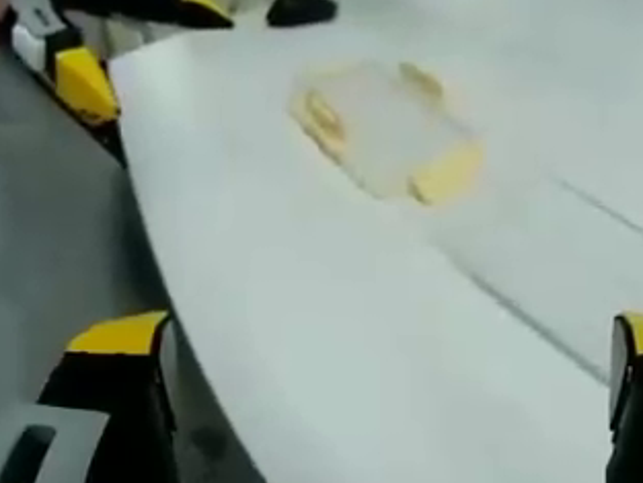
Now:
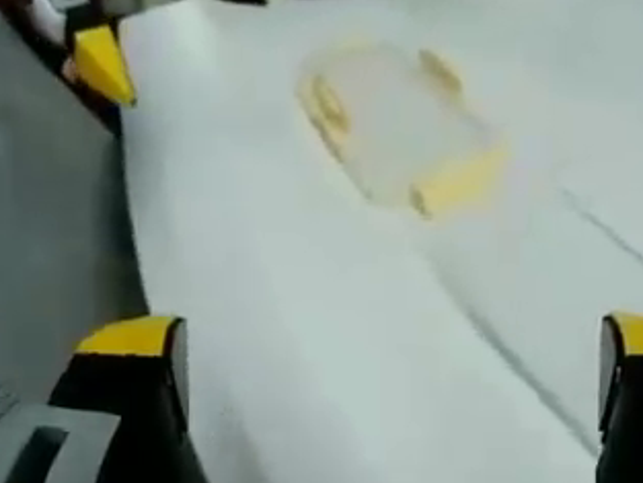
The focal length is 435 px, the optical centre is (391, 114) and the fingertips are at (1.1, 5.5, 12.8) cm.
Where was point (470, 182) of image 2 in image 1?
[462, 173]
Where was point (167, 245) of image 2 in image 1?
[183, 252]
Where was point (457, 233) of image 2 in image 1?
[456, 216]
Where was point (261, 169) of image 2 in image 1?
[266, 178]
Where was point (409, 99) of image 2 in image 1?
[395, 107]
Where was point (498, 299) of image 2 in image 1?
[504, 270]
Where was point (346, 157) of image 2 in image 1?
[343, 160]
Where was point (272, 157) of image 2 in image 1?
[269, 167]
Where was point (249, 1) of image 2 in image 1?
[218, 26]
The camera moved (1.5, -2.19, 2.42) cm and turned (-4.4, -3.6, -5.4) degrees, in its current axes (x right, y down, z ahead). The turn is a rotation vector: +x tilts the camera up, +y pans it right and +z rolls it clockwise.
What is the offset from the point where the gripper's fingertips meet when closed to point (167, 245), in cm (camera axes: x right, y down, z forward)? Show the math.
Same point in image 1: (183, 252)
Lens distortion: large, but it has little effect on this depth
Corrected for the turn = (183, 252) rotated by (4.4, 3.6, 5.4) degrees = (209, 195)
Shift in y = 195 - 245 = -50 px
Pixels from centre = 195 - 114 = 81 px
Depth = (focal length * move down - pixels from centre * move ahead) / shift = (435 * (-2.19) - 81 * 2.42) / (-50) = (-952.65 - 196.02) / (-50) = -1148.67 / (-50) = 23.0 cm
Right of the camera: about -13.6 cm
Down from the camera: about 7.9 cm
Offset = (right, down, depth) - fingertips = (-13.6, 7.9, 23.0) - (1.1, 5.5, 12.8) = (-14.7, 2.4, 10.2) cm
Between the fingers? no
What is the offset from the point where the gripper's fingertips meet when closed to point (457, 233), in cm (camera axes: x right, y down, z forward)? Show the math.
Same point in image 1: (456, 216)
Lens distortion: small
Corrected for the turn = (456, 216) rotated by (4.4, 3.6, 5.4) degrees = (475, 189)
Shift in y = 189 - 233 = -44 px
Pixels from centre = 189 - 114 = 75 px
Depth = (focal length * move down - pixels from centre * move ahead) / shift = (435 * (-2.19) - 75 * 2.42) / (-44) = (-952.65 - 181.5) / (-44) = -1134.15 / (-44) = 25.8 cm
Right of the camera: about 4.0 cm
Down from the camera: about 7.3 cm
Offset = (right, down, depth) - fingertips = (4.0, 7.3, 25.8) - (1.1, 5.5, 12.8) = (2.9, 1.8, 13.0) cm
Between the fingers? no
